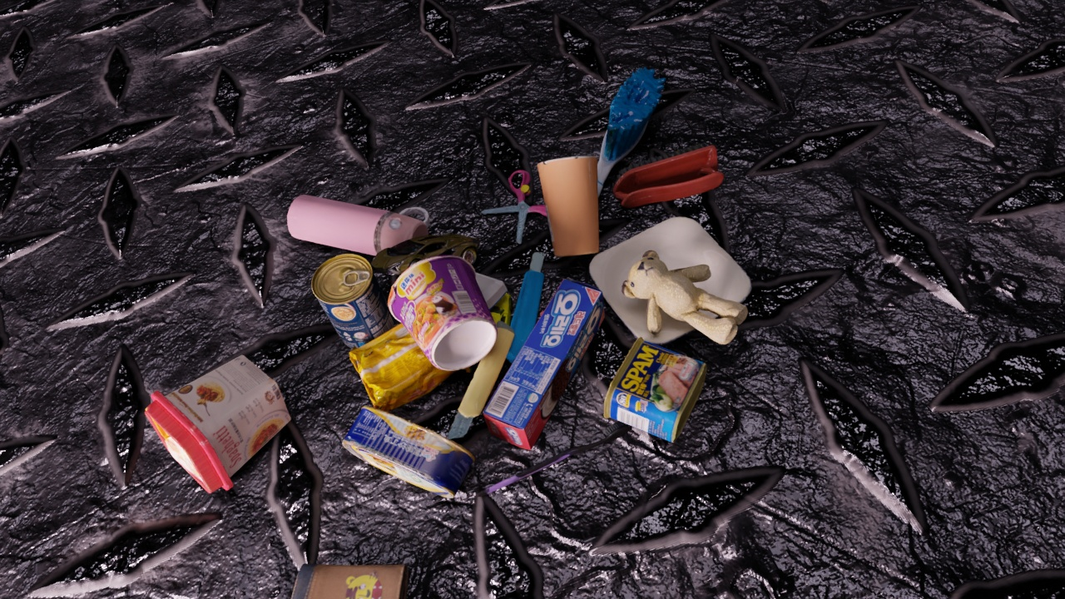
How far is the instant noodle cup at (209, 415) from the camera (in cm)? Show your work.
Opposite edges: (173, 458), (261, 369)
True size across the view ~ 14.7 cm
Size in pixels = sqrt((261 - 173)**2 + (458 - 369)**2) = 125 px
Focal length ~ 760 px
Depth = focal length * true size / size in pixels = 760 * 14.7 / 125 = 89.4 cm
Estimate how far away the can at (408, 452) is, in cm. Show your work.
Opposite edges: (351, 425), (464, 478)
True size across the view ~ 13.9 cm
Size in pixels = sqrt((464 - 351)**2 + (478 - 425)**2) = 125 px
Depth = focal length * true size / size in pixels = 760 * 13.9 / 125 = 84.5 cm
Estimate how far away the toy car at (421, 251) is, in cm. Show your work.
Opposite edges: (372, 259), (477, 247)
True size across the view ~ 13.8 cm
Size in pixels = sqrt((477 - 372)**2 + (259 - 247)**2) = 106 px
Depth = focal length * true size / size in pixels = 760 * 13.8 / 106 = 98.9 cm
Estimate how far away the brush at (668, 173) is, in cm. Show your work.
Opposite edges: (615, 196), (718, 164)
True size across the view ~ 14.6 cm
Size in pixels = sqrt((718 - 615)**2 + (196 - 164)**2) = 108 px
Depth = focal length * true size / size in pixels = 760 * 14.6 / 108 = 102.7 cm
